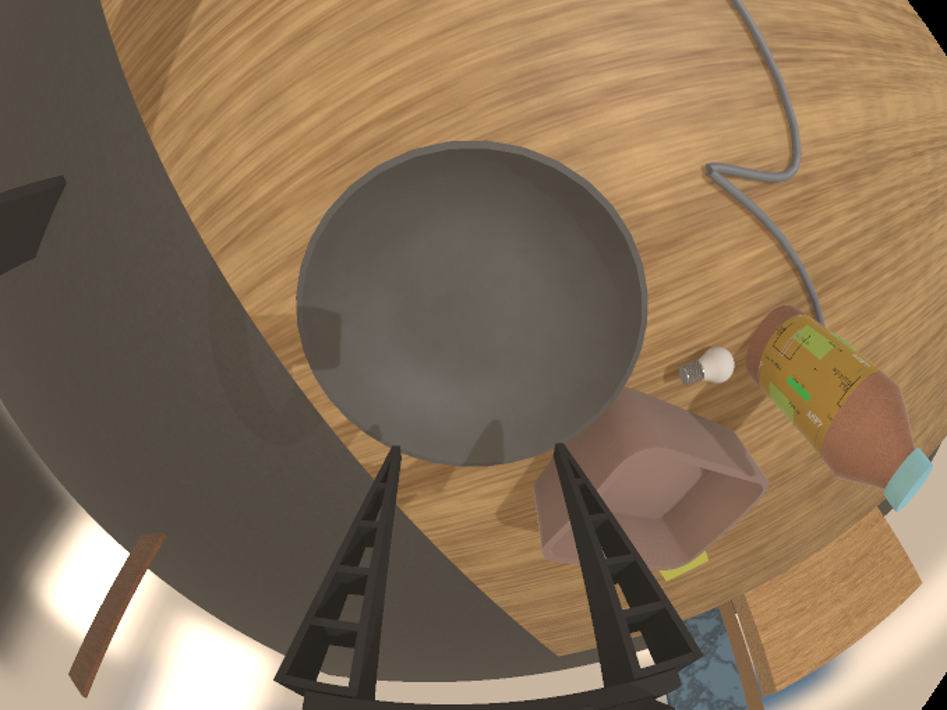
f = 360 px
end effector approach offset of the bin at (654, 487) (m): 0.06
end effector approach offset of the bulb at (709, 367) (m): 0.04
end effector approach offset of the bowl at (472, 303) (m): 0.06
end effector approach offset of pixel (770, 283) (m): 0.06
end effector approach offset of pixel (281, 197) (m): 0.07
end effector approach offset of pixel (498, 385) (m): 0.06
